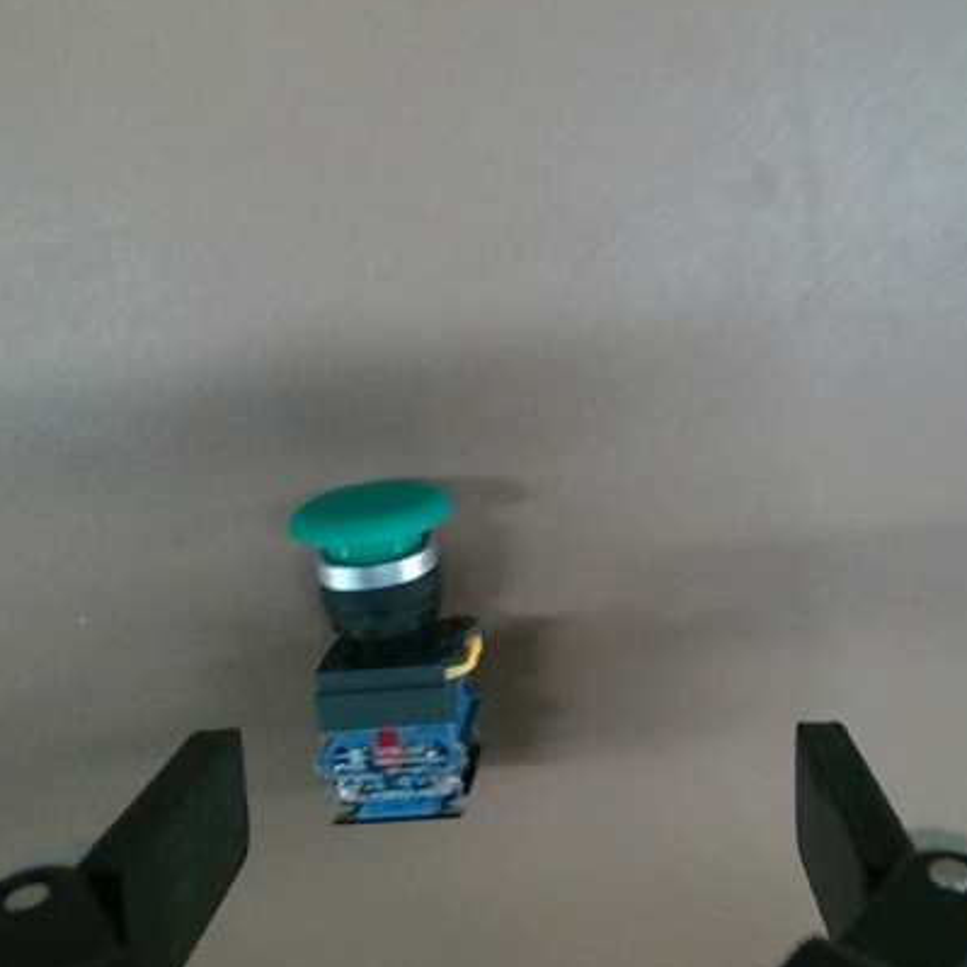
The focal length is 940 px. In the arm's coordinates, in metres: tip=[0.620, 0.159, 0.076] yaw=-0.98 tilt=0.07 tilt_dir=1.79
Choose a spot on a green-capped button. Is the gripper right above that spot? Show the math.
Green-capped button: at (364, 524)
Where the gripper would land: (557, 600)
Error right in the image ≈ -0.041 m
Error up in the image ≈ 0.027 m
Image right, in the arm's axes = (cos(yaw), sin(yaw)) = (cos(-0.98), sin(-0.98)) = (0.557, -0.830)
Image up, in the arm's axes = (-sin(yaw), cos(yaw)) = (0.830, 0.557)
Move = error right × image right + error up × image up = -0.041 × (0.557, -0.830) + 0.027 × (0.830, 0.557) = (0.000, 0.049) m
New position = tip + move = (0.620, 0.159) + (0.000, 0.049) = (0.620, 0.208) m
Distance to move = √(0.000² + 0.049²) = 0.049 m
Lined up (within 0.02 m)? 0.049 ≥ 0.02, so no
